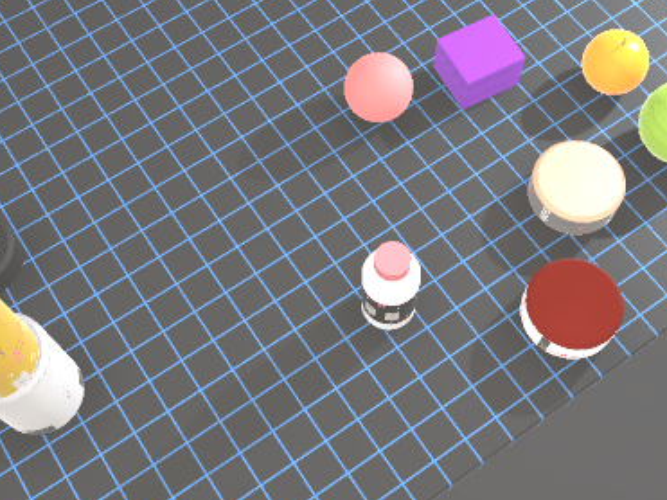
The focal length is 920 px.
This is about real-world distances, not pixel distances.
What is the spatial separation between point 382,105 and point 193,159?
0.630ft

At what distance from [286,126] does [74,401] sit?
1.086ft

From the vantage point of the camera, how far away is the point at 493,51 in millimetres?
889

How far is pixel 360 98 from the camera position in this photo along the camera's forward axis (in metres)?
0.866

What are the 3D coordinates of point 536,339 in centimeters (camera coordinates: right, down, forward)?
(17.7, 7.8, 80.4)

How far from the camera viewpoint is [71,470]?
78.1 centimetres

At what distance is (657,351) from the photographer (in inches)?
66.88

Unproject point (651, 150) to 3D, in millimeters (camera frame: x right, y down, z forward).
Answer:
(299, -94, 864)

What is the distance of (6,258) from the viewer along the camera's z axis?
2.704 feet

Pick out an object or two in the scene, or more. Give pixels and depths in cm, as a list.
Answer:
- bottle [391, 286]: 75.0 cm

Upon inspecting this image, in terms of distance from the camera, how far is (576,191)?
839 mm

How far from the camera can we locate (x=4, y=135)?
0.915 meters

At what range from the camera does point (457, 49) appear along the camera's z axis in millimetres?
891
